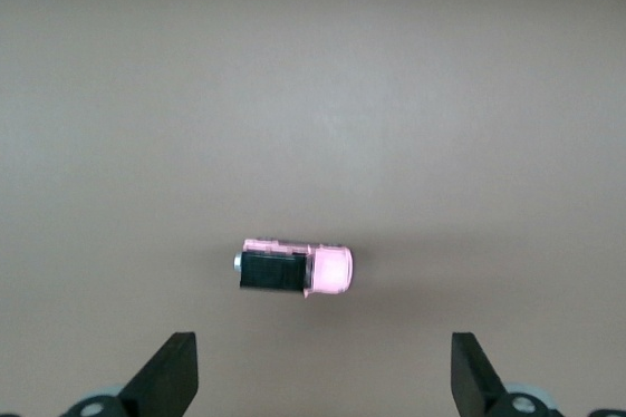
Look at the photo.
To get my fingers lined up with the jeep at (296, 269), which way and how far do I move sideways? left 5.5 cm
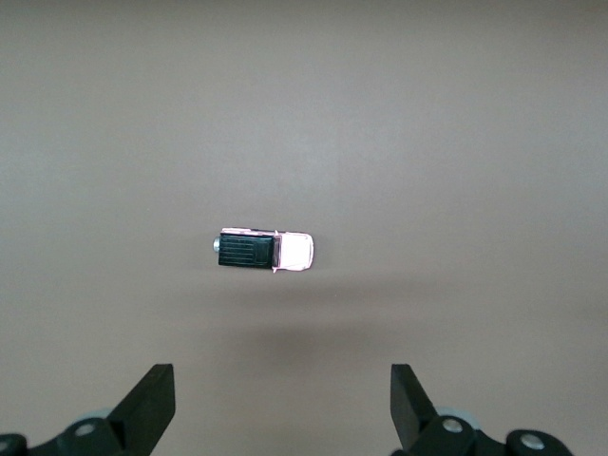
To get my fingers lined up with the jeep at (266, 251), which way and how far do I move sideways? left 4.3 cm
